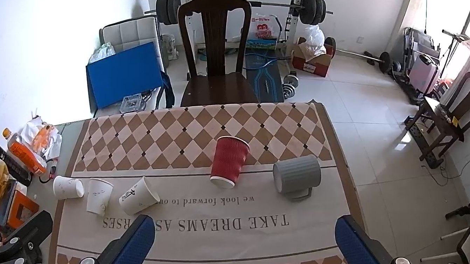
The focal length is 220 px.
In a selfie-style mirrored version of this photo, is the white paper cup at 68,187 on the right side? yes
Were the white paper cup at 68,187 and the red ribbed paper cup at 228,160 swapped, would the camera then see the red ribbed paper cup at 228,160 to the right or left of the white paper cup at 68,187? left
